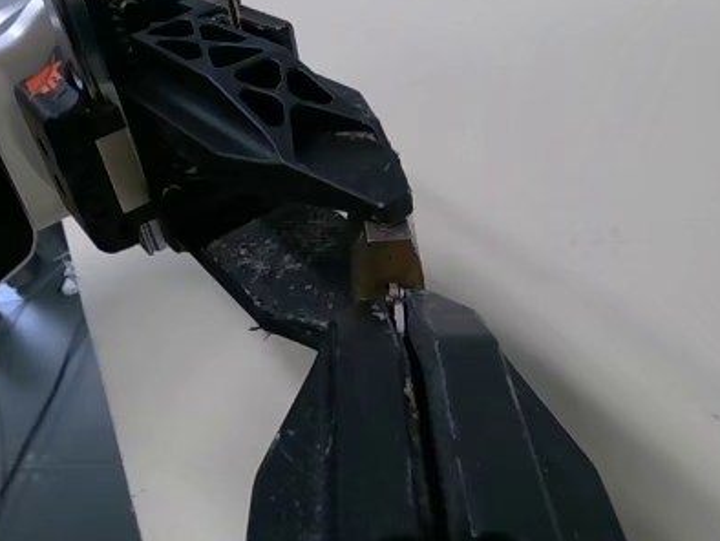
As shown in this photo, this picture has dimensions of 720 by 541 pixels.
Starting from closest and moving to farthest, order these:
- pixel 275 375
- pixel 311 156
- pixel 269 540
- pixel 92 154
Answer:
pixel 269 540 → pixel 311 156 → pixel 92 154 → pixel 275 375

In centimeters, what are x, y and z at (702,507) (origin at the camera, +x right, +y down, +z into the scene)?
(8.2, 5.7, 17.7)

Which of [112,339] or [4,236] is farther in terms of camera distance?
[112,339]

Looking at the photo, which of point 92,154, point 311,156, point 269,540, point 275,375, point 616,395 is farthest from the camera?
point 275,375

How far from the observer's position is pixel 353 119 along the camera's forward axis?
0.12 meters

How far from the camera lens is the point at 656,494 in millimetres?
184

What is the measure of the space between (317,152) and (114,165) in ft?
0.20

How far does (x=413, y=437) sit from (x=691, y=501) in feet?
0.46

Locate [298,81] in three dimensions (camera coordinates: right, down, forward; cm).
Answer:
(-1.1, -3.3, 12.6)

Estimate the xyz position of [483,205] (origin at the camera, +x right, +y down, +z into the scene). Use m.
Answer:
(0.046, -0.025, 0.274)

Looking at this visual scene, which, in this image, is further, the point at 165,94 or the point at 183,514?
the point at 183,514

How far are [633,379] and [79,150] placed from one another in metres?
0.16

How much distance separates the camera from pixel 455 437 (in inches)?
2.62

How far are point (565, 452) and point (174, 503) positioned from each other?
0.21m

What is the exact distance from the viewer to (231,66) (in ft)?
0.41

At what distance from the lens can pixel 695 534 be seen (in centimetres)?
17.3

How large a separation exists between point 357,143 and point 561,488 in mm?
70

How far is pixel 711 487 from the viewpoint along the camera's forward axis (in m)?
0.18

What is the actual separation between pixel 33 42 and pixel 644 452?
7.19 inches

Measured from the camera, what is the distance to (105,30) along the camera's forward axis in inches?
5.56

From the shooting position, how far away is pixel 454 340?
0.255ft

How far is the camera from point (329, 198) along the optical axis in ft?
0.38

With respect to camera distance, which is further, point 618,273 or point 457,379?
point 618,273
